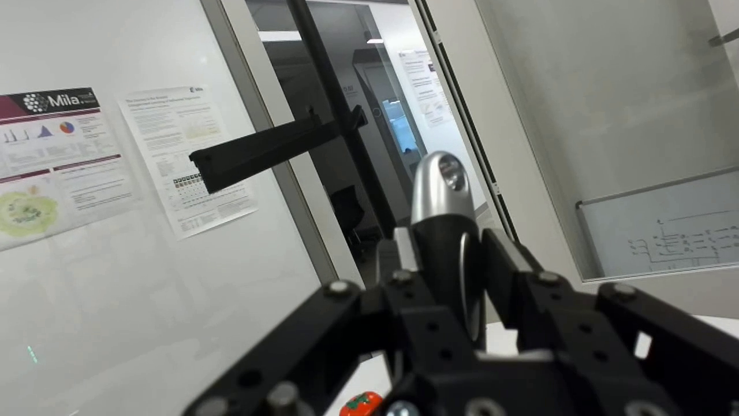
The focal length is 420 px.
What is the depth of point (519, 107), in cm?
154.8
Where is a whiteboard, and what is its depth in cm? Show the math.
Pixel: (663, 227)
Edges: (657, 186), (676, 268)
Apparent span = sqrt((676 - 657)^2 + (268 - 186)^2) = 84 px
True span ≈ 32.5 cm
Depth = focal length * true span / apparent span = 420 * 32.5 / 84 = 162.5 cm
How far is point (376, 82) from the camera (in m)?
3.957
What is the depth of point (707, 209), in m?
1.458
